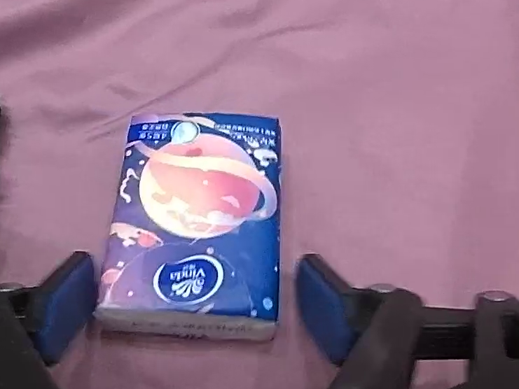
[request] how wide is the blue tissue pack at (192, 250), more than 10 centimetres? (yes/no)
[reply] no
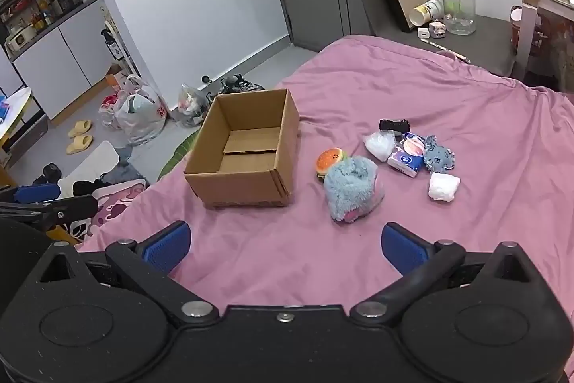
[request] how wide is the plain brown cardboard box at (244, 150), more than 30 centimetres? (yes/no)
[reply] no
